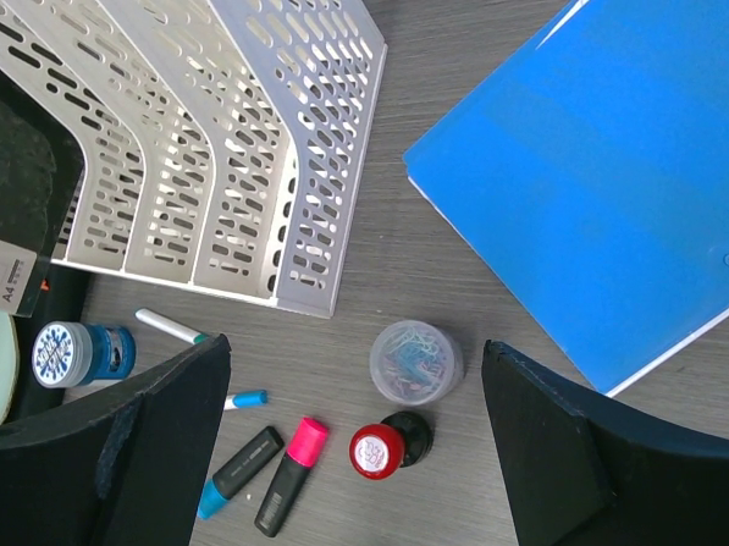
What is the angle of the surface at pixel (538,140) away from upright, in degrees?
88°
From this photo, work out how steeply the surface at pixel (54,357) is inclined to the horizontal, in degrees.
1°
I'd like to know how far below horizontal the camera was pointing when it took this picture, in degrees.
65°
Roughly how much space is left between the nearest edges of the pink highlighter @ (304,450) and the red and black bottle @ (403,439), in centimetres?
5.4 centimeters
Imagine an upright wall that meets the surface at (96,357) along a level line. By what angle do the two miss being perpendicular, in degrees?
89°
